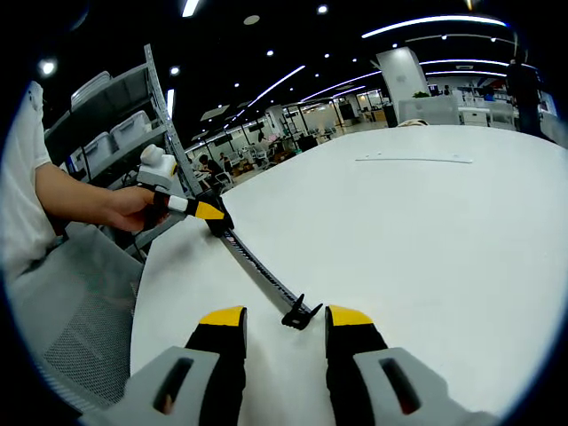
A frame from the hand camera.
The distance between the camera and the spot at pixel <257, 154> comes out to 5.30 metres.
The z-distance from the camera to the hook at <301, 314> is 0.12 metres.
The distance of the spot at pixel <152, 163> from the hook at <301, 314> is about 0.33 metres.
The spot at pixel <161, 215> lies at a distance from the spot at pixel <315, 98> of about 6.10 metres.
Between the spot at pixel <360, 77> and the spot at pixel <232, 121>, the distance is 4.33 metres.
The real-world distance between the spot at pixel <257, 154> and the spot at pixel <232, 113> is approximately 1.65 metres.
